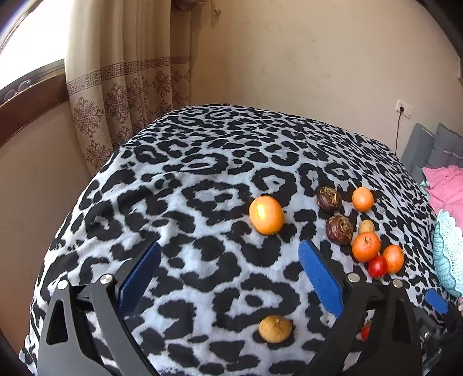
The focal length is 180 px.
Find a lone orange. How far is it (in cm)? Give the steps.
Pixel: (266, 215)
Opposite edges: (260, 196), (272, 234)
Size in pixels = √((272 - 260)² + (234 - 196)²) = 40 px
Real size ≈ 4.4 cm
Depth = focal length × real size / size in pixels = 180 × 4.4 / 40 = 19.8 cm
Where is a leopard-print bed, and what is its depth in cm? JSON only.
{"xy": [202, 179], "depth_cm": 23.9}
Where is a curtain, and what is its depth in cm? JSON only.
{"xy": [124, 87], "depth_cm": 44.2}
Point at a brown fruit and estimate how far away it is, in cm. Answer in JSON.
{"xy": [275, 329], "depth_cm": 10.6}
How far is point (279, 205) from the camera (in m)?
0.19
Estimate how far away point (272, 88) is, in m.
0.95
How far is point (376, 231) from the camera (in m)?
0.20
